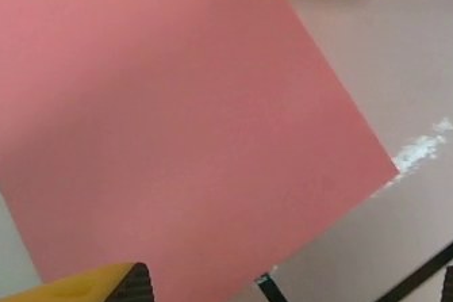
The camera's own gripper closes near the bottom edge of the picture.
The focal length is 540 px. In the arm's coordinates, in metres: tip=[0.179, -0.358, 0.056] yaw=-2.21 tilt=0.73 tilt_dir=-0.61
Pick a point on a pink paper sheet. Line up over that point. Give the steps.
Pink paper sheet: pixel (154, 114)
Where the gripper would land: (300, 273)
Error right in the image ≈ -0.041 m
Error up in the image ≈ 0.043 m
Image right, in the arm's axes = (cos(yaw), sin(yaw)) = (cos(-2.21), sin(-2.21)) = (-0.597, -0.803)
Image up, in the arm's axes = (-sin(yaw), cos(yaw)) = (0.803, -0.597)
Move = error right * image right + error up * image up = -0.041 * (-0.597, -0.803) + 0.043 * (0.803, -0.597) = (0.059, 0.007) m
Target = tip + move = (0.179, -0.358) + (0.059, 0.007) = (0.238, -0.351) m
Distance to move = sqrt(0.059^2 + 0.007^2) = 0.059 m
Lined up before the move (within 0.02 m)? 0.059 >= 0.02, so no
